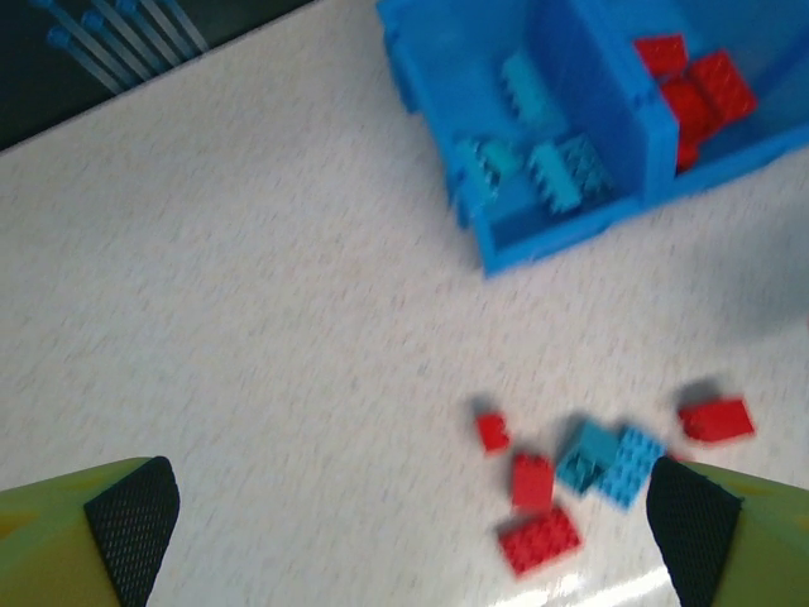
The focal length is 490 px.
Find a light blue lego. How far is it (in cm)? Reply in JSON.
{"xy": [588, 455], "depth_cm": 39.2}
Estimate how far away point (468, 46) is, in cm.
47.8
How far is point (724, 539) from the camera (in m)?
0.071
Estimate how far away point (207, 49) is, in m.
0.551
